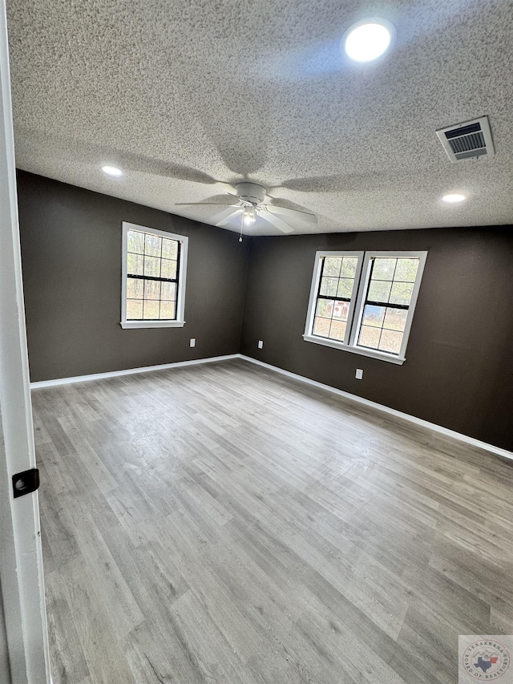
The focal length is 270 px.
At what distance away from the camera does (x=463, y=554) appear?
67.8 inches

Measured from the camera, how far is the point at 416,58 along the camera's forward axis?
1.05m

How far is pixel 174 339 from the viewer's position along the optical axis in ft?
15.1

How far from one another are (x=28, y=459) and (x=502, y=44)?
1958mm

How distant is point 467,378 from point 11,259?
3987mm

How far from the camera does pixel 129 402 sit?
3.24m

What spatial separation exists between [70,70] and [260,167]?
4.04ft

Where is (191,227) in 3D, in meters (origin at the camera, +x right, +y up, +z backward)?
(-1.04, 1.84, -4.38)

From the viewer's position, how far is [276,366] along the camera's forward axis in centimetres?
510

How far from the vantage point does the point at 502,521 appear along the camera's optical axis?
204cm

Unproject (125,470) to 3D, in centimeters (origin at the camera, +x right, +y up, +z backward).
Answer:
(-102, -100, -212)

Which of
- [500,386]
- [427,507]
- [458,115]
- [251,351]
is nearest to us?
[458,115]

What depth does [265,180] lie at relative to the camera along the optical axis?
2.38m

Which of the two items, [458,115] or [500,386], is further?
[500,386]

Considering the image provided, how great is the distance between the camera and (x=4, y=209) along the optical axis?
52 cm

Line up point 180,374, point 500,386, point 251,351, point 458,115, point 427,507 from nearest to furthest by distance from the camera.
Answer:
point 458,115 → point 427,507 → point 500,386 → point 180,374 → point 251,351

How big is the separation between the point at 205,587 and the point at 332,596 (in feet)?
2.13

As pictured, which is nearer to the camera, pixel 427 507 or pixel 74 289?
pixel 427 507

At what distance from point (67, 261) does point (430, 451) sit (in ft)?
15.4

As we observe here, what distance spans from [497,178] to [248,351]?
172 inches

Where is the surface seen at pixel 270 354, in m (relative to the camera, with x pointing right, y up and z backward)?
(0.27, -0.24, -5.18)

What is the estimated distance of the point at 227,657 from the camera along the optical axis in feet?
3.70

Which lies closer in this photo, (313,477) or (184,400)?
(313,477)
